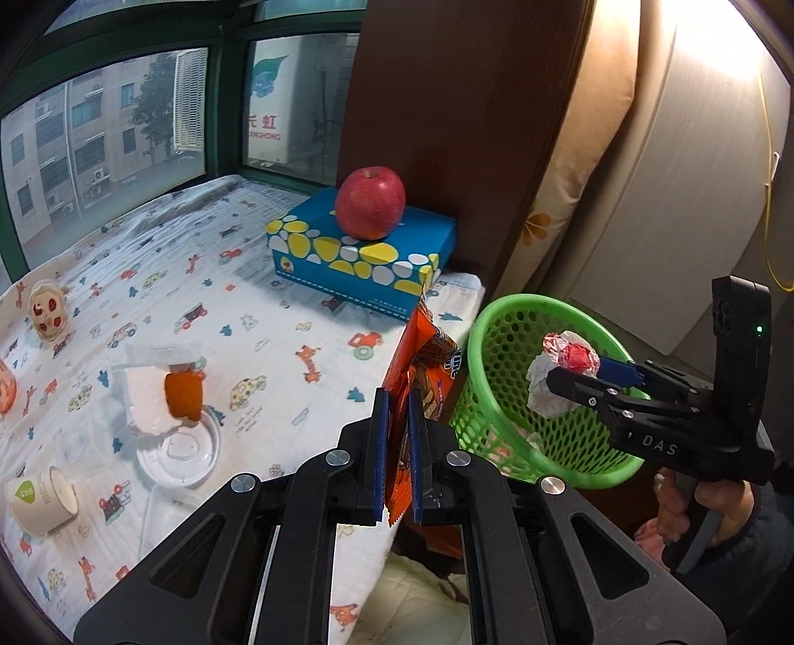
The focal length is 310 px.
Question: How about the red apple @ (x=370, y=201), does it exceed 0.04 m across? Yes or no?
Answer: Yes.

Question: Distance of the blue tissue box @ (x=358, y=253) from the lens? [m]
Answer: Looking through the camera, the blue tissue box @ (x=358, y=253) is about 0.338 m away.

Question: Estimate the camera's range to the orange Ovaltine snack wrapper @ (x=427, y=348). [m]
Answer: Measured from the camera, the orange Ovaltine snack wrapper @ (x=427, y=348) is 0.124 m away.

Question: Estimate the true distance between the blue tissue box @ (x=358, y=253) and the orange Ovaltine snack wrapper @ (x=427, y=348). [m]
Answer: Measured point to point, the blue tissue box @ (x=358, y=253) and the orange Ovaltine snack wrapper @ (x=427, y=348) are 0.238 m apart.

